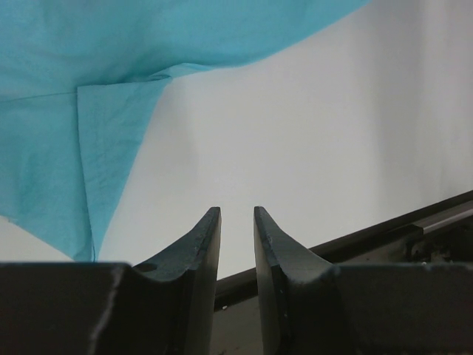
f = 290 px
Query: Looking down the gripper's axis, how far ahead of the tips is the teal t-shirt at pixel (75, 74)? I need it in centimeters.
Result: Approx. 13.6 cm
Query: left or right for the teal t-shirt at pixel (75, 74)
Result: Left
